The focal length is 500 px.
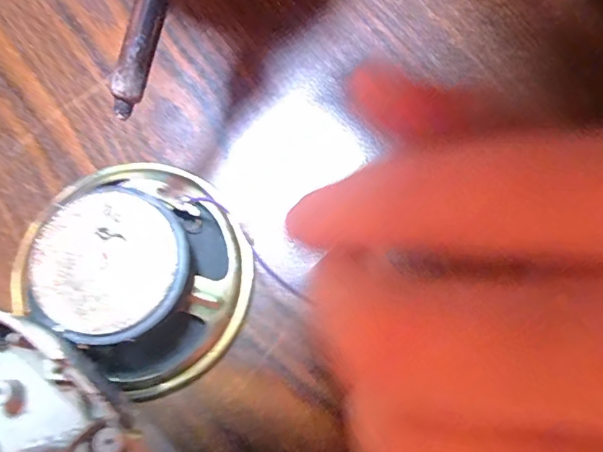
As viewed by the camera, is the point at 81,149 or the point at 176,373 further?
the point at 81,149

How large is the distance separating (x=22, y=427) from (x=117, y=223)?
57 mm

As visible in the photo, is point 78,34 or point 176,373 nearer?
point 176,373

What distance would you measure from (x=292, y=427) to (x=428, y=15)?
151 mm

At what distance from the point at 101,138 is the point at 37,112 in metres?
0.026

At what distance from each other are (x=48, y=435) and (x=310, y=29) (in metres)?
0.157

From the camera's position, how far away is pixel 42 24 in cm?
19.1

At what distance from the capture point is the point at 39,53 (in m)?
0.186

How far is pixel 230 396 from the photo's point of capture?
150mm

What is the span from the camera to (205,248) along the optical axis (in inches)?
6.14

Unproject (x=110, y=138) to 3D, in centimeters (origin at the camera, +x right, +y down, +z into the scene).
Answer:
(-6.7, -3.1, 17.6)

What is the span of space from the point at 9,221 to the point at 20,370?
0.058m

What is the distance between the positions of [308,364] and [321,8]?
0.132m

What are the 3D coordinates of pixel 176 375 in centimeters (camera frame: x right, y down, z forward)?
(-3.7, 4.4, 14.8)

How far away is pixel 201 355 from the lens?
0.149 metres

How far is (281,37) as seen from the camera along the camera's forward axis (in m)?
0.188

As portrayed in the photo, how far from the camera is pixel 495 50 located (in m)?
0.178

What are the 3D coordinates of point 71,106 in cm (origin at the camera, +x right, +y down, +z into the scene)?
(-8.2, -4.3, 17.9)

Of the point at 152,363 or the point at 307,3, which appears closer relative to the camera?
the point at 152,363

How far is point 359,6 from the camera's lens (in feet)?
0.619

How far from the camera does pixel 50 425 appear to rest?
5.06 inches
